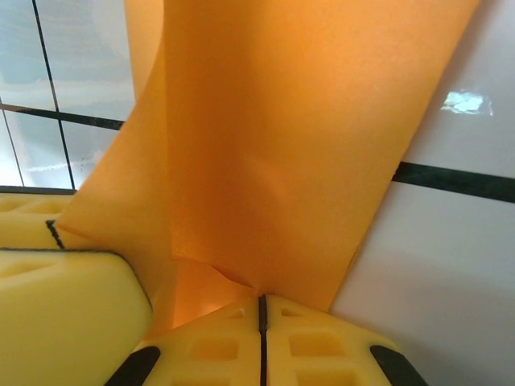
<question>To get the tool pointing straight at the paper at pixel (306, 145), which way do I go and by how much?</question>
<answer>0.8 centimeters to the right / 5.2 centimeters up.</answer>
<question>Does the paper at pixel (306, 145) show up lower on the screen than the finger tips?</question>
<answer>No.</answer>
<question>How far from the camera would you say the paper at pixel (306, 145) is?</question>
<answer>6.7 centimeters.</answer>
